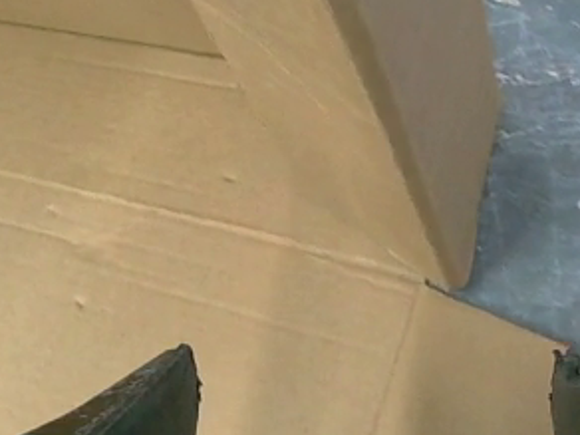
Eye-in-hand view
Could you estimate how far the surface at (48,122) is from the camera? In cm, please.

29.3

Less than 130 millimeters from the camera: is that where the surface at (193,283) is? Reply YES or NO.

NO

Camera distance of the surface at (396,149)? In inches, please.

5.8

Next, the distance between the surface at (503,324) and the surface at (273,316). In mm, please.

69

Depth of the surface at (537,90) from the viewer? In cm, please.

23.0

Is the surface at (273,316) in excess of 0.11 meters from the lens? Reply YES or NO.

YES

